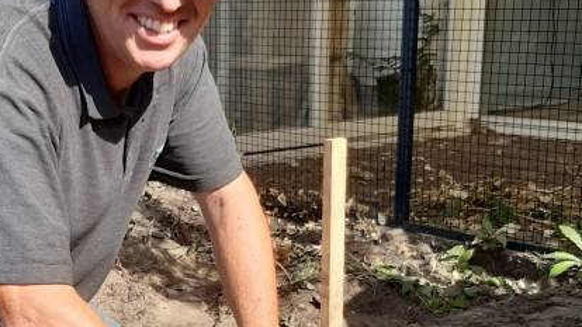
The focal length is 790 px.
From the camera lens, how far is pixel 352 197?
498 centimetres

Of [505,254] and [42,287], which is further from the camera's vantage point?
[505,254]

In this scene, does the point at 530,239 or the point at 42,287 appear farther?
the point at 530,239

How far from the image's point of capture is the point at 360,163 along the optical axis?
5.68 m

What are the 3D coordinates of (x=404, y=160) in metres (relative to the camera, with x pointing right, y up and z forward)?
(0.61, 0.02, 4.47)

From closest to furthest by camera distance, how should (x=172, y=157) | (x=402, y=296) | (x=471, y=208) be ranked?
(x=172, y=157)
(x=402, y=296)
(x=471, y=208)

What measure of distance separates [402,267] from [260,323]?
2310mm

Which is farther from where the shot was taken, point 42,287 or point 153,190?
point 153,190

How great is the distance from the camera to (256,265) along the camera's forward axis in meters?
1.91

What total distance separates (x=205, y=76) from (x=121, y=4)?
1.78 ft

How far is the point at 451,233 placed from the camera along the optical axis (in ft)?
14.2

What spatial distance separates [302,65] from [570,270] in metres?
2.85

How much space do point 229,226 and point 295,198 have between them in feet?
10.2

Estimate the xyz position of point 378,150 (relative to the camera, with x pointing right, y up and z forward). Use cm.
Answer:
(62, 9, 581)

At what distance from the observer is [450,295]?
3823 mm

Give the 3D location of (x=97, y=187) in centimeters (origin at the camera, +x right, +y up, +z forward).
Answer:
(-37, -5, 151)

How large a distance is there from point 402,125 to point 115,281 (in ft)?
5.79

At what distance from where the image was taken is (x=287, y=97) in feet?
20.1

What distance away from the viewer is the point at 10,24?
1324mm

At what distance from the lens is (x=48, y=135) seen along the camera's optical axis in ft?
4.36

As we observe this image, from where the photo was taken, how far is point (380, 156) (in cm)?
575

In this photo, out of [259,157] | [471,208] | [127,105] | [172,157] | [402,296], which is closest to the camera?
[127,105]

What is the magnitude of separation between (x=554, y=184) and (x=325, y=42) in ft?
6.37
